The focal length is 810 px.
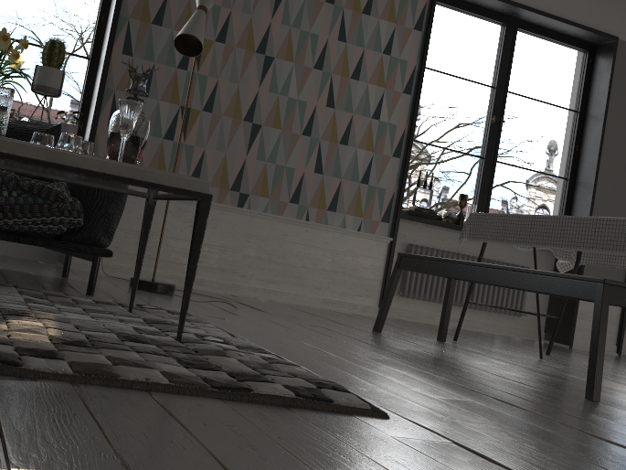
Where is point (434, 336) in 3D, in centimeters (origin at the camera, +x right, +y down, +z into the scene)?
(74, 62, 507)

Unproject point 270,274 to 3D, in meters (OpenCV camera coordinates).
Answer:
(-0.30, 0.28, 5.68)

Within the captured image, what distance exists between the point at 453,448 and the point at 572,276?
5.88 feet

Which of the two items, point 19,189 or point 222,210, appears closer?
point 19,189

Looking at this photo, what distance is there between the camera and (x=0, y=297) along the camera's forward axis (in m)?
2.71

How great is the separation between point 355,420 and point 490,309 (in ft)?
16.7

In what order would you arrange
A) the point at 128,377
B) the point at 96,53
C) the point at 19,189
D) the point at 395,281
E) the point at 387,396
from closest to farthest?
the point at 128,377
the point at 387,396
the point at 19,189
the point at 395,281
the point at 96,53

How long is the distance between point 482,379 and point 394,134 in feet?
10.5

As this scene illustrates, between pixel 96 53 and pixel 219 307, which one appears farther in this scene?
pixel 96 53

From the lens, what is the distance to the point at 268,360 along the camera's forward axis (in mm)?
2294

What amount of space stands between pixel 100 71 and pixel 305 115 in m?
1.47

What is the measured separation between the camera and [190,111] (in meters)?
5.39

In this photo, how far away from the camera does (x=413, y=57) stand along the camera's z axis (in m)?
6.09

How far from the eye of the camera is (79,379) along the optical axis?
1.62 m

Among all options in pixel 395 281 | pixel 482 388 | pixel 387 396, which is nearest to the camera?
pixel 387 396

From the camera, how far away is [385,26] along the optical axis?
5.98 m

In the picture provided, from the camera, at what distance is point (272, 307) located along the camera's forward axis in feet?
16.4

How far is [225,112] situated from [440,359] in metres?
2.60

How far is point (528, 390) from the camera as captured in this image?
3.03 meters

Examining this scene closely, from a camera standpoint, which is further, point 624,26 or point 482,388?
point 624,26

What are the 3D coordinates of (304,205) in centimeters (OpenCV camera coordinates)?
(-6, -21, 577)

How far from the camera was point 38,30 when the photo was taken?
34.0m

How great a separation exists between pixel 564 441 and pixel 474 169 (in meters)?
42.5
